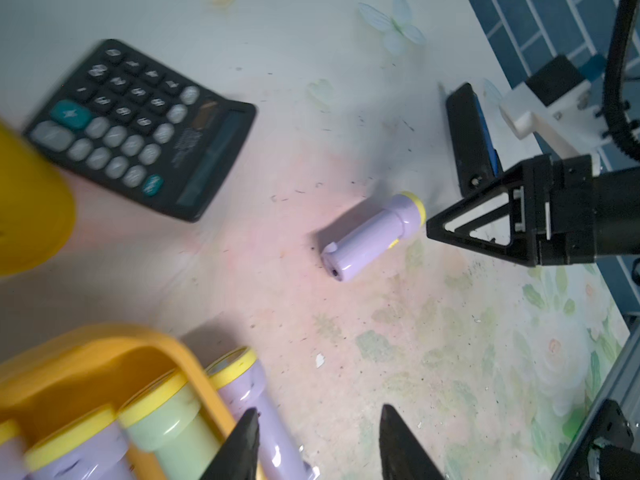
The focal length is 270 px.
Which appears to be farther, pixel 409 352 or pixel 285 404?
pixel 409 352

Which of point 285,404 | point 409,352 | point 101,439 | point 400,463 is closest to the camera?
point 400,463

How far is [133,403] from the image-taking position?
0.553ft

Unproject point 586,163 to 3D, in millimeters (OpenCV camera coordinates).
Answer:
(164, -43, 168)

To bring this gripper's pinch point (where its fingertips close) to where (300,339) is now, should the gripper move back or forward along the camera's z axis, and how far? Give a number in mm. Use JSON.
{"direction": "forward", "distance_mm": 163}

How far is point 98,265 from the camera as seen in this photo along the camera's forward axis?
20.9 centimetres

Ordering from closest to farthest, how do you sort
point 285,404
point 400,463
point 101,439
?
point 400,463
point 101,439
point 285,404

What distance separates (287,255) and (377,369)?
148mm

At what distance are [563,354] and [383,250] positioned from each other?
14.36 inches

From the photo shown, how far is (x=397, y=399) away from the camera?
0.280 meters

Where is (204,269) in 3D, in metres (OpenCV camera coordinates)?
(-0.103, 0.026, 0.237)

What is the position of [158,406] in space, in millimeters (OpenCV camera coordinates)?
(-104, 101, 168)

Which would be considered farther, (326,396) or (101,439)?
(326,396)

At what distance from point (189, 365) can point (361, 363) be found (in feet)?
0.577

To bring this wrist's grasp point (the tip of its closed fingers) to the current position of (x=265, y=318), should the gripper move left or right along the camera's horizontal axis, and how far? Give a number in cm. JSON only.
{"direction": "left", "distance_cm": 5.1}

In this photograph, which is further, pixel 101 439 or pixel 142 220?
pixel 142 220

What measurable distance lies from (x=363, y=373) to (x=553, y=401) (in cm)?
31.8

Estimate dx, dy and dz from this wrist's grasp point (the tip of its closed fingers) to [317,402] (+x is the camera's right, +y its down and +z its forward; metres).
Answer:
(-0.003, 0.089, 0.156)

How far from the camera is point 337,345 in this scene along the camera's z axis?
0.879 ft

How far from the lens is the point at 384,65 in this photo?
383 mm

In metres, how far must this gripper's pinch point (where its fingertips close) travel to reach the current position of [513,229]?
0.167

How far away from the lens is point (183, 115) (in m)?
0.236

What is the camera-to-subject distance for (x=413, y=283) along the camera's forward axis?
322 millimetres

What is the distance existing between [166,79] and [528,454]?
571 millimetres

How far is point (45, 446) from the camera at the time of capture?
145 millimetres

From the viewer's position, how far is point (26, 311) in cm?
18.6

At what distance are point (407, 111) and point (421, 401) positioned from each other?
1.135ft
